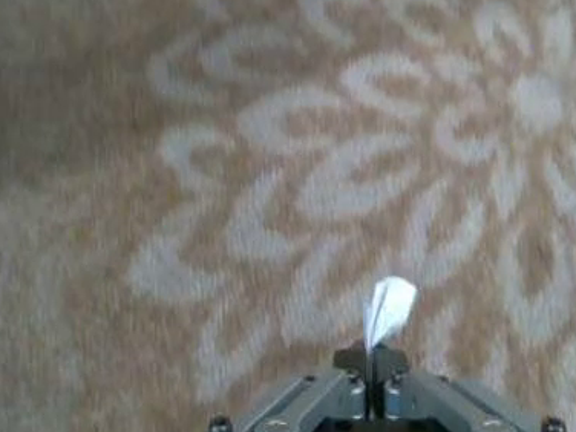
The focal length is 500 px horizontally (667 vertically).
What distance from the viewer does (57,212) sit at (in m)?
0.303

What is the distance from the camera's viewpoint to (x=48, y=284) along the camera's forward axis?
0.943 ft

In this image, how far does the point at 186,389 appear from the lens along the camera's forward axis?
0.841 ft

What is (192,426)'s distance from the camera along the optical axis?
24.9cm

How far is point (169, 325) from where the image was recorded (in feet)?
0.887

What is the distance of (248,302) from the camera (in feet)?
0.885

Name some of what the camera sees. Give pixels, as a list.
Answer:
- small white paper scrap (388, 307)

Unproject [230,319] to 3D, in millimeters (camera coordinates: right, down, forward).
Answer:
(-29, 40, 268)

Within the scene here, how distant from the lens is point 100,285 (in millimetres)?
284

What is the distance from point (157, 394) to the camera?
258 mm
